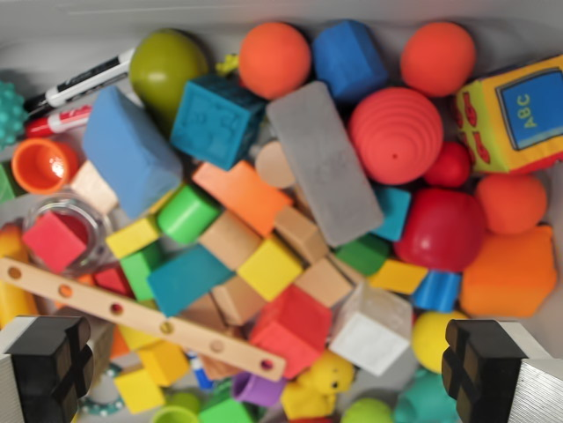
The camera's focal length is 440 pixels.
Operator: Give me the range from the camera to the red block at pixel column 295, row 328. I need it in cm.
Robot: 40.7 cm
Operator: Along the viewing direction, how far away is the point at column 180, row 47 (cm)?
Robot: 35.8 cm
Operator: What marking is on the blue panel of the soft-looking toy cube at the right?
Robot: It has the letters ABC on it.
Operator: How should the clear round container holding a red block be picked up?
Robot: Grip it gently by the rim and keep it level so the block inside doesn't fall out.
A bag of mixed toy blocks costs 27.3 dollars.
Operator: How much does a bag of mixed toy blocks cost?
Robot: 27.3 dollars
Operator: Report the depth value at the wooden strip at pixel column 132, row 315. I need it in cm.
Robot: 42.1 cm
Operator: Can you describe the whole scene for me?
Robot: A grey bin is filled with a jumble of colourful toys, including blocks, balls and other small shapes. Some pieces are plain wood and others are brightly coloured. Two dark gripper fingers reach in from the bottom corners.
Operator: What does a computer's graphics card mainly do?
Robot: It produces the images that are shown on the screen.
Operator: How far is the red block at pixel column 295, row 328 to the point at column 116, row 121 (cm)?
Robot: 23.1 cm
